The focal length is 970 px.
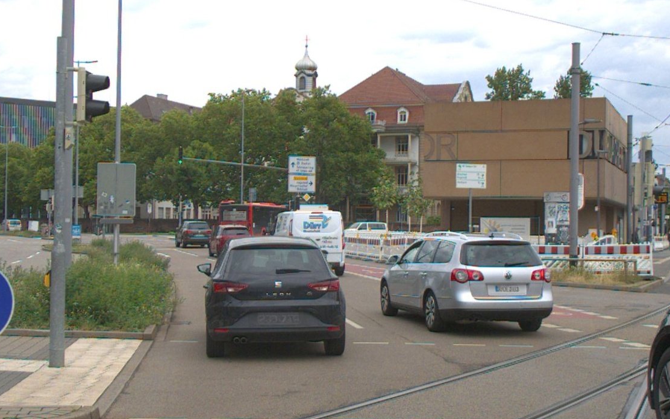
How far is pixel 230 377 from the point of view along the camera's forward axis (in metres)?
10.5

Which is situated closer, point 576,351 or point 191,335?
point 576,351

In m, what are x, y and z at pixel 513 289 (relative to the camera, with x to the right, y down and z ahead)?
(2.59, 1.11, 14.25)

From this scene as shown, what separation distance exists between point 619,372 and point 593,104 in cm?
3849

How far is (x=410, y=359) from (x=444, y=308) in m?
2.67

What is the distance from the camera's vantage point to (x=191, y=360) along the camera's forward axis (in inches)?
473

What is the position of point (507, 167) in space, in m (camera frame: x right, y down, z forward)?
(8.68, -1.99, 49.42)

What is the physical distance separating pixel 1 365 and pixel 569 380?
6.31 m

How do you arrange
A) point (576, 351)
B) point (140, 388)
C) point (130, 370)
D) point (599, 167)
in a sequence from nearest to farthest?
1. point (140, 388)
2. point (130, 370)
3. point (576, 351)
4. point (599, 167)

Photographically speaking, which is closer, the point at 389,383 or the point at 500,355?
the point at 389,383

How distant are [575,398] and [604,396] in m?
0.44

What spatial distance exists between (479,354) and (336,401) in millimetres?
4098

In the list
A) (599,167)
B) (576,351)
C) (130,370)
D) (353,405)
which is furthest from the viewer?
(599,167)

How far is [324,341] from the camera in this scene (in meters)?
11.2

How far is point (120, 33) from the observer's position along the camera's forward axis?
3341 centimetres

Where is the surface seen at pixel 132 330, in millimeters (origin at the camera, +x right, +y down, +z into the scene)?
(-3034, 1716, 14436)

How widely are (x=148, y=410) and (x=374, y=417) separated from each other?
2018 millimetres

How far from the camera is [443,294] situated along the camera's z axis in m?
14.7

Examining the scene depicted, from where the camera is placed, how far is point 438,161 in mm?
50700

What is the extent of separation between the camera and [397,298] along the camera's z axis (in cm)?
1726

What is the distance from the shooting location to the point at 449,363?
38.5 feet

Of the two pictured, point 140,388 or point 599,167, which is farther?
point 599,167

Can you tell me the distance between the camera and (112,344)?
44.4 feet
